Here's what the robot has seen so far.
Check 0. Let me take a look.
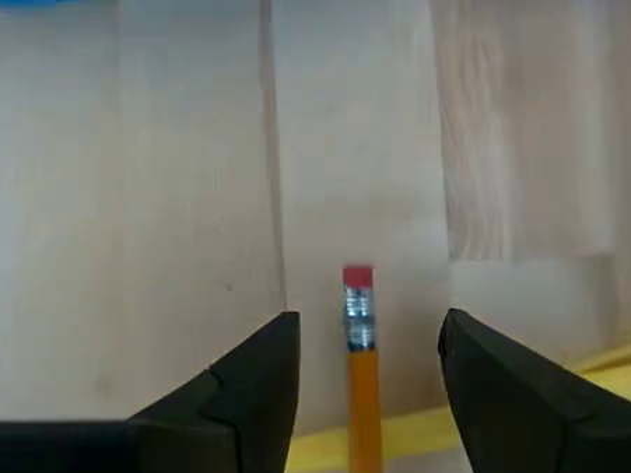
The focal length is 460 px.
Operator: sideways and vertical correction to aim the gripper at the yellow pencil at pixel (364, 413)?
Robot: Left by 0 centimetres, down by 2 centimetres.
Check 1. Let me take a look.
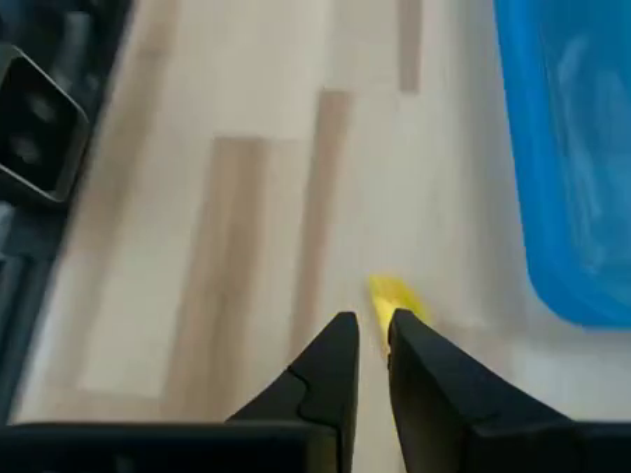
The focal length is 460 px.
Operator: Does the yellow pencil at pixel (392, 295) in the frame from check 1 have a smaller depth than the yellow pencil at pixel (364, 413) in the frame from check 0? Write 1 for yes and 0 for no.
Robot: 0
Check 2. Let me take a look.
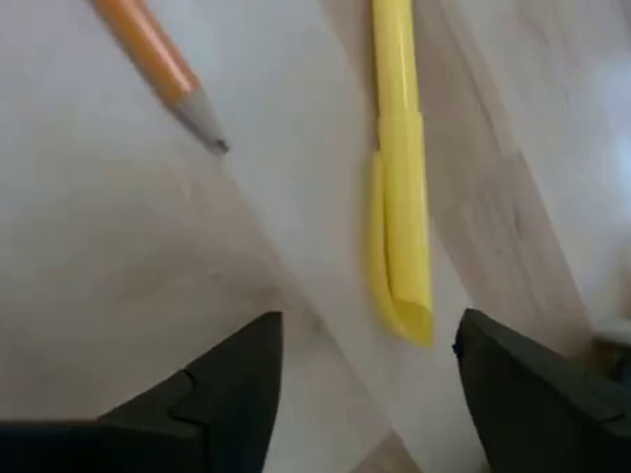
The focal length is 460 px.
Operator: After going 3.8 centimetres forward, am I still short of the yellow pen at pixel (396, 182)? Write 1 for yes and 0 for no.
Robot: 0
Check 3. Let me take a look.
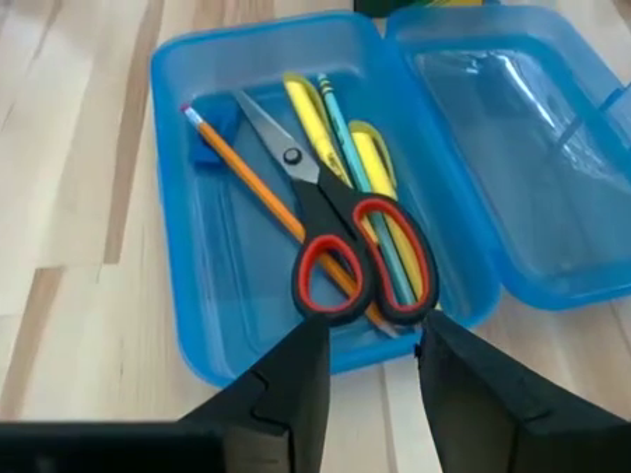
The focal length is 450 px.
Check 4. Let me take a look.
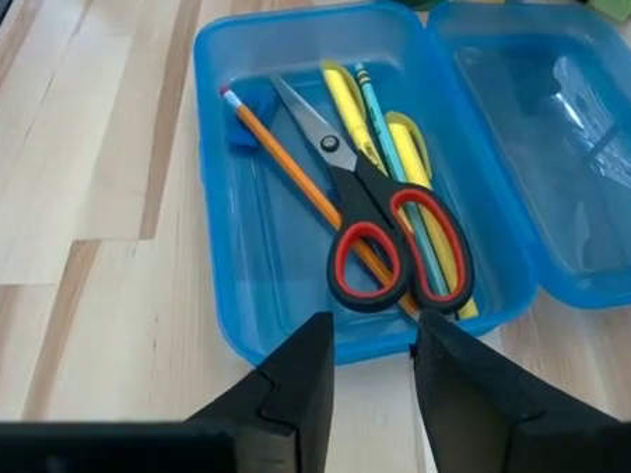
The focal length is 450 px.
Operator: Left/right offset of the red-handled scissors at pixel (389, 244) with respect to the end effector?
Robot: Right by 2 centimetres.
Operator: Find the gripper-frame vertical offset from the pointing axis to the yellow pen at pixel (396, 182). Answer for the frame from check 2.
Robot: Up by 3 centimetres.
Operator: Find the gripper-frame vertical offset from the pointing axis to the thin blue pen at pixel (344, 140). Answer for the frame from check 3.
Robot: Up by 2 centimetres.
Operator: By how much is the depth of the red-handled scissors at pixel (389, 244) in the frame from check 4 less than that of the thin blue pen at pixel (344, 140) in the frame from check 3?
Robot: 5 centimetres.
